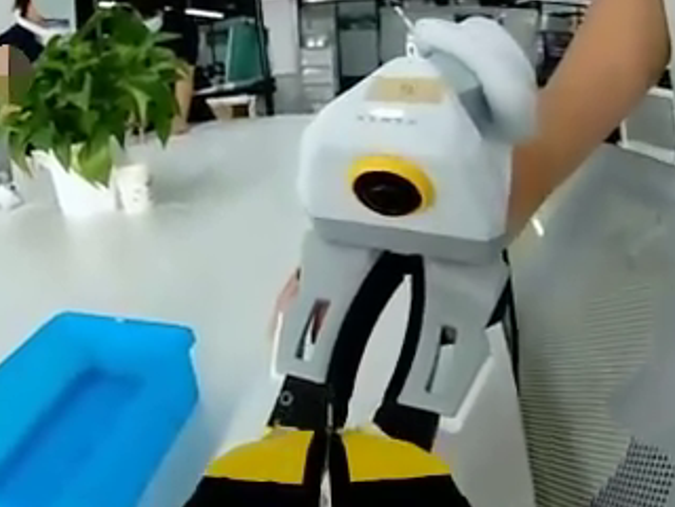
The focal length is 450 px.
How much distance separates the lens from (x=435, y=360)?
156 millimetres

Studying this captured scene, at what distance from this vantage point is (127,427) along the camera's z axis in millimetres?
197

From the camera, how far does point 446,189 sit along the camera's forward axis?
0.134 metres

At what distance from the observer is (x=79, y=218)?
25.91 inches

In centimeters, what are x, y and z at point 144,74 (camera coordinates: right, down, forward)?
(-29.1, -26.7, 58.9)

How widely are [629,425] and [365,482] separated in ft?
0.695

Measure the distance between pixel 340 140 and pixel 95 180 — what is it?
1.927 ft

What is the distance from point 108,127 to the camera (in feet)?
1.911

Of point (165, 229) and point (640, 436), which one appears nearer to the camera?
point (640, 436)

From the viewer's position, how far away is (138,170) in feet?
2.127

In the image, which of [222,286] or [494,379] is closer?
[494,379]

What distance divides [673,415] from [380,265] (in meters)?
0.190

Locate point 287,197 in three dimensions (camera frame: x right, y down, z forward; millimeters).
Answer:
(-79, -89, 702)

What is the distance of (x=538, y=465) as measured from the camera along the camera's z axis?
8.74 inches

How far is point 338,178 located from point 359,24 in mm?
5343

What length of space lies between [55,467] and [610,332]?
35.6 centimetres

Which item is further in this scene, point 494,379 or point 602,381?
point 494,379

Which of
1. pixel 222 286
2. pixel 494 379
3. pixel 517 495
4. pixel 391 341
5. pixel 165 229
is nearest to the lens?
pixel 517 495

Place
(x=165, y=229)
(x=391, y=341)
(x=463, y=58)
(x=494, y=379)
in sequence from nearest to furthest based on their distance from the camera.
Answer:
(x=463, y=58), (x=494, y=379), (x=391, y=341), (x=165, y=229)

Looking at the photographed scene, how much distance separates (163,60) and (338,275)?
61.1cm

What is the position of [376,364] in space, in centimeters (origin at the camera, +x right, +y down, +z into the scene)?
(2.8, 8.0, 31.3)

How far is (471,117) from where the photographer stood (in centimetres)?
13.8

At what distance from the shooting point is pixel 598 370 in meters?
0.242
